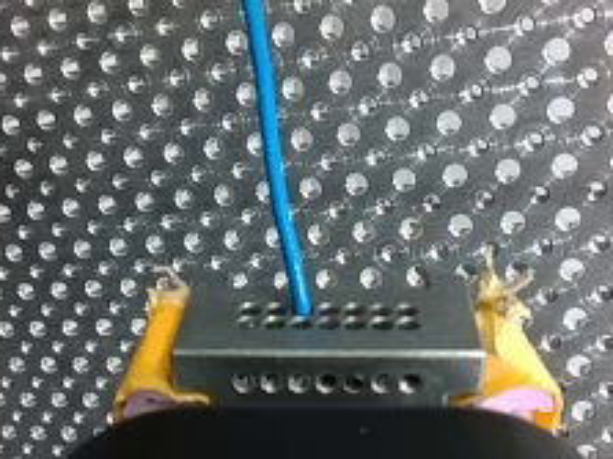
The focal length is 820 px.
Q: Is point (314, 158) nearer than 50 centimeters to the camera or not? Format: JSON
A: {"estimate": true}
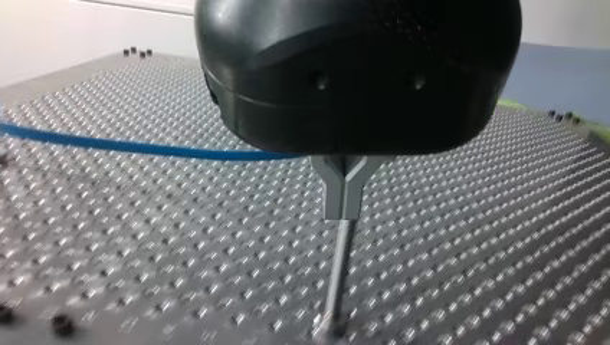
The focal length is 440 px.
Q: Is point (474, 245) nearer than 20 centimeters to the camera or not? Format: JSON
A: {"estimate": false}
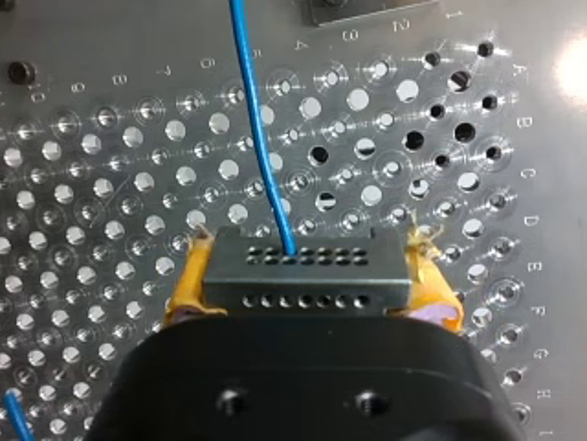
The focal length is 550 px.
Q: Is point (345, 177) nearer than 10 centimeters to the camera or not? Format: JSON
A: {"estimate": false}
